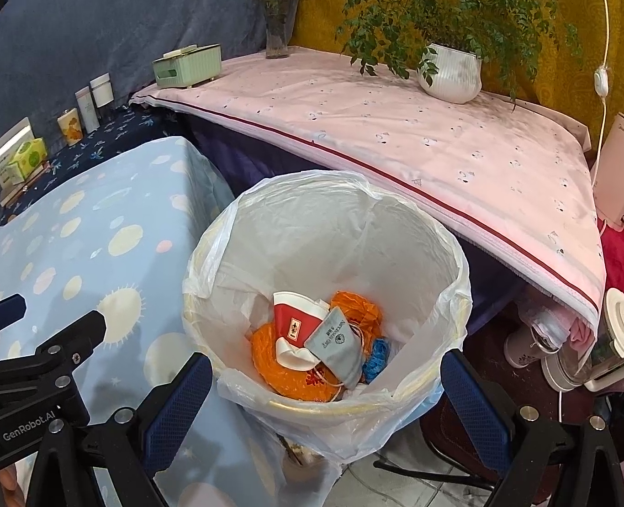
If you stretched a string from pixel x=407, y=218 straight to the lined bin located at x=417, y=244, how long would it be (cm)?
About 3.0 cm.

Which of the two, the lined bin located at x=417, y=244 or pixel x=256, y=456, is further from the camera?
Farther: the lined bin located at x=417, y=244

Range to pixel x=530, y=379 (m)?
It's about 0.398 m away.

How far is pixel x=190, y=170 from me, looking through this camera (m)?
0.422 m or so.

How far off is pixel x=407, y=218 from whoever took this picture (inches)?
Approximately 11.4 in.

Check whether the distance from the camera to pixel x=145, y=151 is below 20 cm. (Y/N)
N

